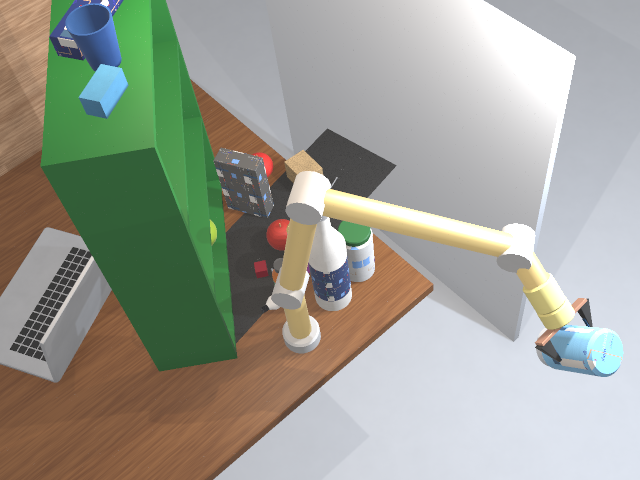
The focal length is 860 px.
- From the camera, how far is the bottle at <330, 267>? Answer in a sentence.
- The camera is 1.60 m from the bottle at <330, 267>.
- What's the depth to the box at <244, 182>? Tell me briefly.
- Close to 1.80 m.
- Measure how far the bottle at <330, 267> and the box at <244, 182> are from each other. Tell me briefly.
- Looks like 0.32 m.
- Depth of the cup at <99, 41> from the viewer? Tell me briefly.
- 1.20 m.
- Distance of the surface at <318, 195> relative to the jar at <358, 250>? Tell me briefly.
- About 0.41 m.
